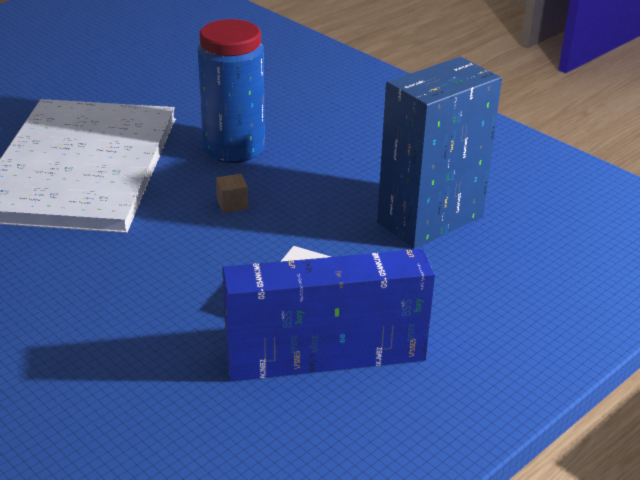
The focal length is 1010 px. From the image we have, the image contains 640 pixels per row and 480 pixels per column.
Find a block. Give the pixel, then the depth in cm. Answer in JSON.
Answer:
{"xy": [232, 193], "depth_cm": 103.3}

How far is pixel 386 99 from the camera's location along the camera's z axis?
0.949m

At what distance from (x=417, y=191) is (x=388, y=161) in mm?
45

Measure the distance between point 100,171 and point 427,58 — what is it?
8.524ft

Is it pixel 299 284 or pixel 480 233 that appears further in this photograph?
pixel 480 233

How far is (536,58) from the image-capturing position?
355.3cm

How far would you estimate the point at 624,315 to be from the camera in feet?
3.020

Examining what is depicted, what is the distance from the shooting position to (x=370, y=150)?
1.154 metres

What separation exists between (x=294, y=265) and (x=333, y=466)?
0.163 metres

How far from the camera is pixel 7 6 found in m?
1.471

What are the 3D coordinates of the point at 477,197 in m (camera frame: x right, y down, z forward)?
(0.160, -0.043, 1.023)

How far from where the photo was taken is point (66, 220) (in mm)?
1011

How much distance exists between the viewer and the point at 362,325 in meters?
0.828

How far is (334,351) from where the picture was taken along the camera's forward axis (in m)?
0.840

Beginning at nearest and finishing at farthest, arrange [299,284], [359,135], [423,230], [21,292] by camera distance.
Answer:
[299,284] < [21,292] < [423,230] < [359,135]

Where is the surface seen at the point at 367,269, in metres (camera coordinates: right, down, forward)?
(0.038, 0.024, 0.813)

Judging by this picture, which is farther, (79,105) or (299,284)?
(79,105)

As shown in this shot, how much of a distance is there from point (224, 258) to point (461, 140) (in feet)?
0.837
